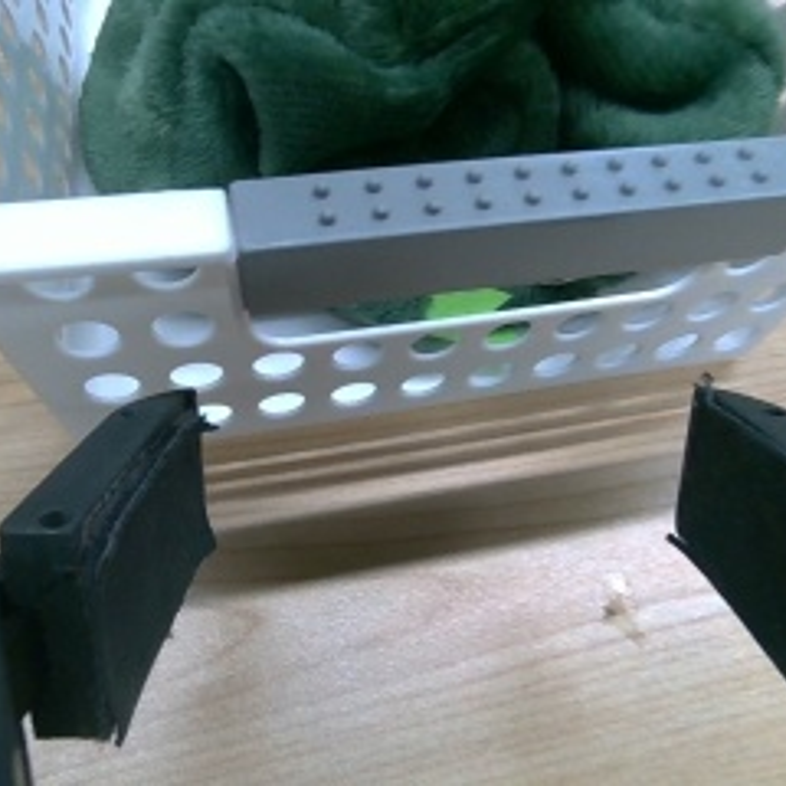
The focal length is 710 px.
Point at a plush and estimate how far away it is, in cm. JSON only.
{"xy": [240, 90], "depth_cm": 12.6}
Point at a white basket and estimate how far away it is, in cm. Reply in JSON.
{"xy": [73, 296], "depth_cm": 9.4}
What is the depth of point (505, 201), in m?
0.087
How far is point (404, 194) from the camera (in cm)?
8.6
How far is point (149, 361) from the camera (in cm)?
10.7
